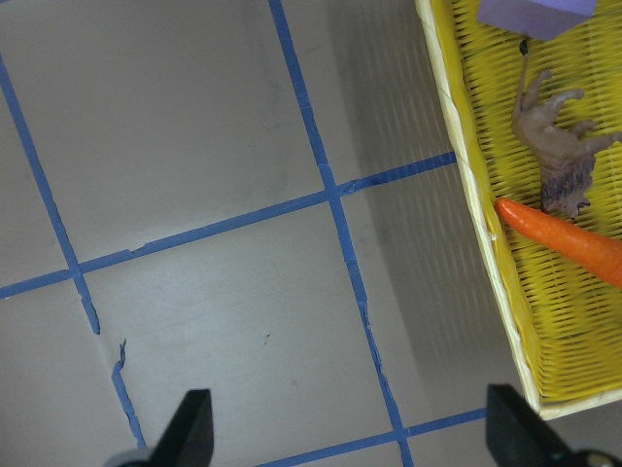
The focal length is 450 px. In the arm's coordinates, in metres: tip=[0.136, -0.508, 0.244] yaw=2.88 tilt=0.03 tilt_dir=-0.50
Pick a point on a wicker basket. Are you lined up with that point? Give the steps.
Wicker basket: at (560, 313)
Spot straight below the gripper: (336, 274)
Offset right in the picture ≈ 0.192 m
Offset up in the picture ≈ -0.037 m
Picture right, in the arm's axes = (cos(yaw), sin(yaw)) = (cos(2.88), sin(2.88)) = (-0.966, 0.259)
Picture up, in the arm's axes = (-sin(yaw), cos(yaw)) = (-0.259, -0.966)
Move = offset right · picture right + offset up · picture up = 0.192 · (-0.966, 0.259) + (-0.037) · (-0.259, -0.966) = (-0.176, 0.085) m
Target = tip + move = (0.136, -0.508) + (-0.176, 0.085) = (-0.040, -0.423) m
Distance to move = √((-0.176)² + 0.085²) = 0.195 m
Lined up (within 0.02 m)? 0.195 ≥ 0.02, so no
